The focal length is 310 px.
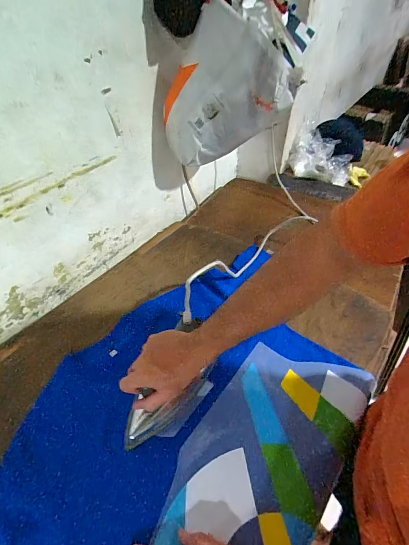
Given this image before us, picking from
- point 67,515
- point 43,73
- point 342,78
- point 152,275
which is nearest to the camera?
point 67,515

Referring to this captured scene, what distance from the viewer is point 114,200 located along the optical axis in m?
0.736

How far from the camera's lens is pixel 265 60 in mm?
544

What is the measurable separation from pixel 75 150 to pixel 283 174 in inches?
29.30

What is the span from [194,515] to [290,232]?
636mm

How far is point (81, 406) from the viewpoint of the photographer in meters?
0.531

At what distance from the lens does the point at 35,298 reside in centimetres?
66.8

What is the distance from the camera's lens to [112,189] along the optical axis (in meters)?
0.716

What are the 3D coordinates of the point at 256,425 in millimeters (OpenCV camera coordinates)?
(87, 254, 506)

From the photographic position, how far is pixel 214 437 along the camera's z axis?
19.72 inches

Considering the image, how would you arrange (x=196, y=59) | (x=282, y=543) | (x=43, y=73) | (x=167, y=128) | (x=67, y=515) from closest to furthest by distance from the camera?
(x=282, y=543) → (x=67, y=515) → (x=43, y=73) → (x=196, y=59) → (x=167, y=128)

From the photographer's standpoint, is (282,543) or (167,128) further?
(167,128)

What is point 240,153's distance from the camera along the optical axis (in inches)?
42.27

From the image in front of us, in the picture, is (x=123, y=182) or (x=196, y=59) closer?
(x=196, y=59)

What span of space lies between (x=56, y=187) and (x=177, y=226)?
14.87 inches

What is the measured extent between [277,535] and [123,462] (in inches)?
9.35

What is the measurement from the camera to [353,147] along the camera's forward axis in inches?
80.13

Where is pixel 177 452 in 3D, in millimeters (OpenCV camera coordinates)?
(-42, 284, 484)

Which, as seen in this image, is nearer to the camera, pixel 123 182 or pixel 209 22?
pixel 209 22

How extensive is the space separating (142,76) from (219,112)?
217 millimetres

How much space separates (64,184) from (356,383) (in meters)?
0.670

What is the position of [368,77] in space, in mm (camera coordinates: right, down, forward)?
(1226, -1456, 2285)

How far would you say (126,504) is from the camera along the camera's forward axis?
17.18 inches
